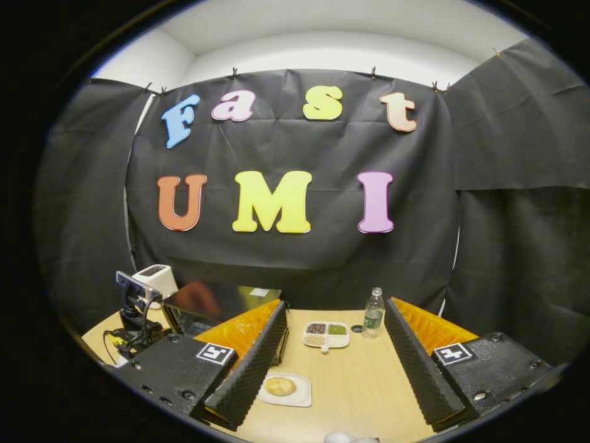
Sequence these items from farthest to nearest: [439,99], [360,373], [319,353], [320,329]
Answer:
[439,99]
[320,329]
[319,353]
[360,373]

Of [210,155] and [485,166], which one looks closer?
[485,166]

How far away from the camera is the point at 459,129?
2.169ft

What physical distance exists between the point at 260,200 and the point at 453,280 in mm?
1031

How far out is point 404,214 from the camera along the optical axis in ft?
2.73

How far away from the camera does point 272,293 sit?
24.79 inches

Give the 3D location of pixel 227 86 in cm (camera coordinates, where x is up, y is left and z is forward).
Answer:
(89.7, 45.8, 90.3)

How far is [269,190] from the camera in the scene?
2.984 ft

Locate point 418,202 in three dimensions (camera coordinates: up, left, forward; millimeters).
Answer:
(102, -570, 814)

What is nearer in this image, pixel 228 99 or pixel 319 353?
pixel 319 353

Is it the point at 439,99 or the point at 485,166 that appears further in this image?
the point at 439,99

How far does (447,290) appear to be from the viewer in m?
0.75

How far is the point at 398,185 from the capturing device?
2.668ft

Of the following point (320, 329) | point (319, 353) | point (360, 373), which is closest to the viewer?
point (360, 373)

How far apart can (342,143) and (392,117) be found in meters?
0.32

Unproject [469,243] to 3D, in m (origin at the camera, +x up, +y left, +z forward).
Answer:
(-0.113, -0.766, 0.649)

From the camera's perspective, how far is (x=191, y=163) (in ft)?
3.01

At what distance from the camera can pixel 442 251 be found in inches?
30.37

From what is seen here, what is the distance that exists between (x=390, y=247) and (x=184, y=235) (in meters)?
1.00

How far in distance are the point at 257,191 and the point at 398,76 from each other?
1133 millimetres

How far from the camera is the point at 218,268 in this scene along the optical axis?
907 millimetres

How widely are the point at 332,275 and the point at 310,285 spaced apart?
0.12m

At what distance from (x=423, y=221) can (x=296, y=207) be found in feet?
1.96
